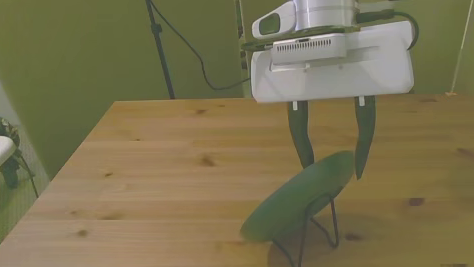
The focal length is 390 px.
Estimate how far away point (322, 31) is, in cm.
44.3
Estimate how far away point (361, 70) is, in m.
0.439
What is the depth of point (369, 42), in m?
0.436
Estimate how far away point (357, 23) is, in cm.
44.9
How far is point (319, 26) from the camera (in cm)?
43.9
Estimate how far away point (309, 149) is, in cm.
50.2
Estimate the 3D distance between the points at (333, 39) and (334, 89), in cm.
5.7
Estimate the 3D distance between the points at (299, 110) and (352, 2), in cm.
14.1
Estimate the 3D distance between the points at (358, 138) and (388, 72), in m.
0.083
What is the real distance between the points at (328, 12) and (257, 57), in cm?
11.0
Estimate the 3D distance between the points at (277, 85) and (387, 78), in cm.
13.6
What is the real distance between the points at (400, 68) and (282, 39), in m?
0.143
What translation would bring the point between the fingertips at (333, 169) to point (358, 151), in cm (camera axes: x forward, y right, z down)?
-2.7, 2.6, -2.4
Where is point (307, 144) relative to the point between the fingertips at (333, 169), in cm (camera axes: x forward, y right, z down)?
1.4, -3.2, -3.0
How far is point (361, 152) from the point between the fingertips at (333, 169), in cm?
4.7
